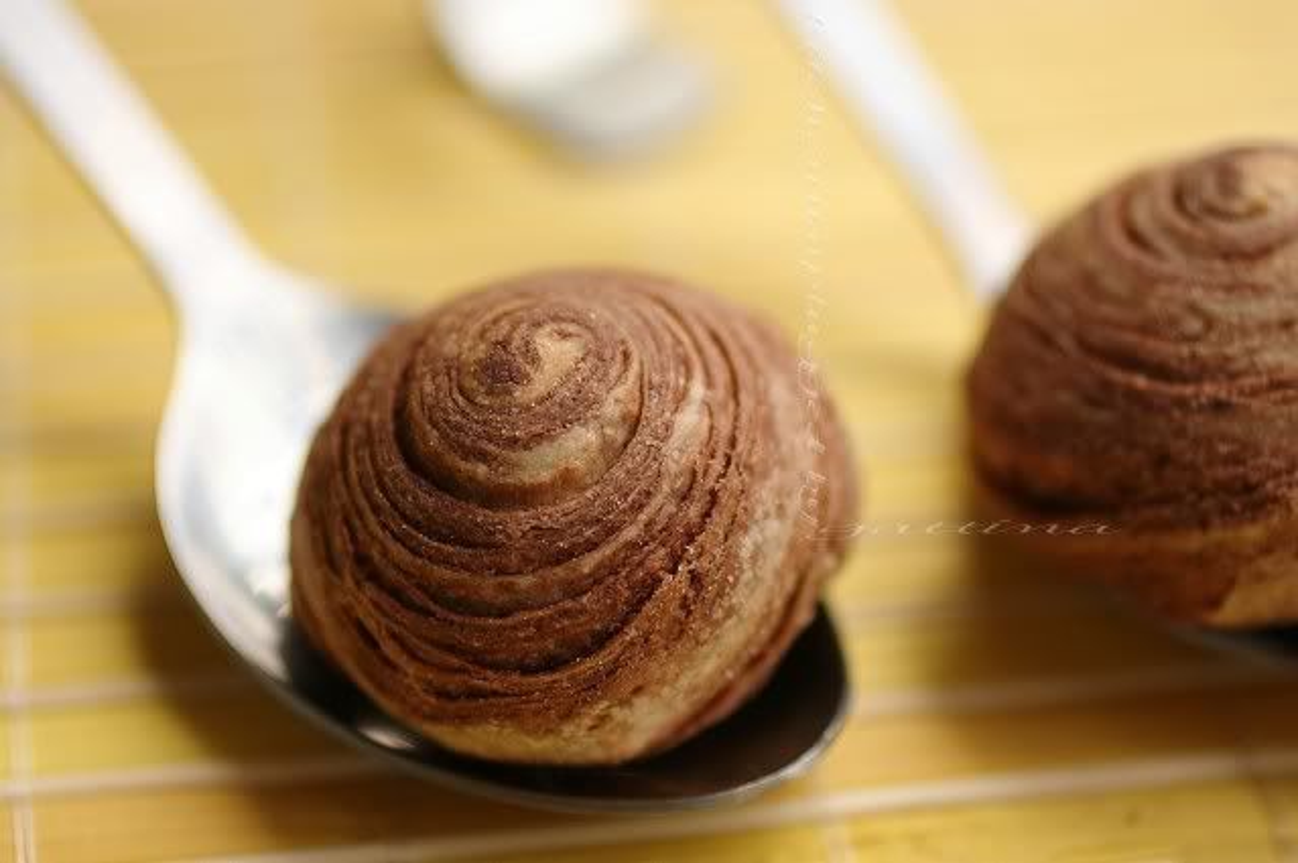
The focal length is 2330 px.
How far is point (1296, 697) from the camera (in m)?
0.221
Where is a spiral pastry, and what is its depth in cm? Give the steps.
Location: (567, 518)
Opposite edges: (295, 600), (839, 433)
Span in pixels = √((839 - 295)² + (600 - 433)²) = 569 px
Physical span ≈ 4.8 cm
Depth = focal length × physical span / span in pixels = 2330 × 4.8 / 569 = 19.7 cm
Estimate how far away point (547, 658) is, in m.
0.194
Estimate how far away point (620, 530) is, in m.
0.193
